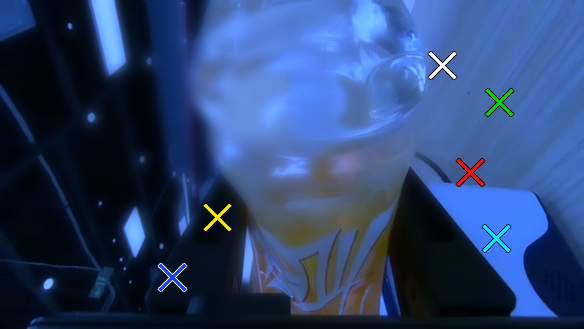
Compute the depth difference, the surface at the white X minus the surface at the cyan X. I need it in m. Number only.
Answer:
0.160
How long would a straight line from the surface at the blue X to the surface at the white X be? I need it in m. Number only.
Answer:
0.332
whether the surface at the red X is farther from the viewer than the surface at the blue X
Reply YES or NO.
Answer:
YES.
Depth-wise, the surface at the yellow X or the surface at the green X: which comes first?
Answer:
surface at the yellow X
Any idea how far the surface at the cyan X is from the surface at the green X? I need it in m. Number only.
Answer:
0.122
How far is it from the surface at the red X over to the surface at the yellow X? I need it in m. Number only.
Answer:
0.229
